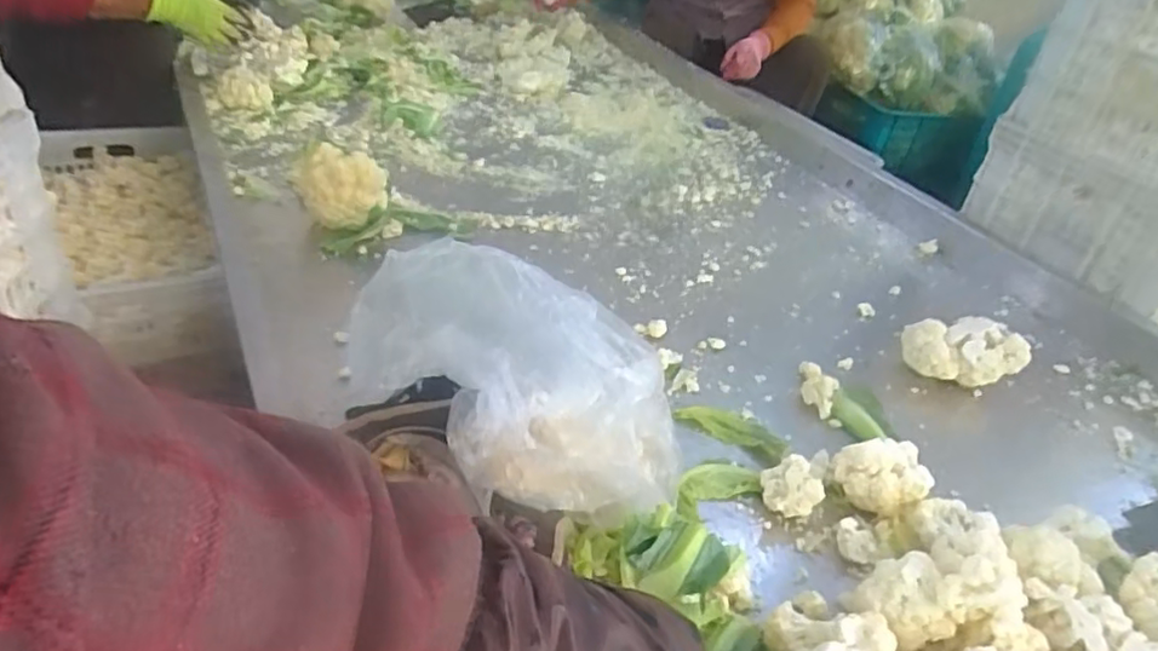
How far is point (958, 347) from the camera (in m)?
0.876
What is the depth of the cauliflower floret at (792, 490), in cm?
72.5
